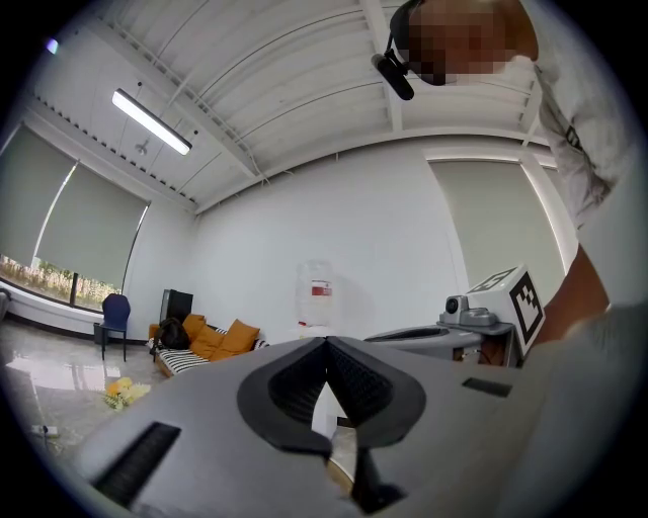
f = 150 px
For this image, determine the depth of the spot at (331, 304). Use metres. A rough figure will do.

1.08 m or so.

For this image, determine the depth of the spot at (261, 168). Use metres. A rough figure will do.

2.03 m or so.

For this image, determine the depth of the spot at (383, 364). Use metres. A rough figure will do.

0.06 m or so.

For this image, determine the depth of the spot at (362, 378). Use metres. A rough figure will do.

0.07 m or so.

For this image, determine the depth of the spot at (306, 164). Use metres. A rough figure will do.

1.96 m or so.

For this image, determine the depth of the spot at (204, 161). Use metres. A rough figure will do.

1.78 m or so.

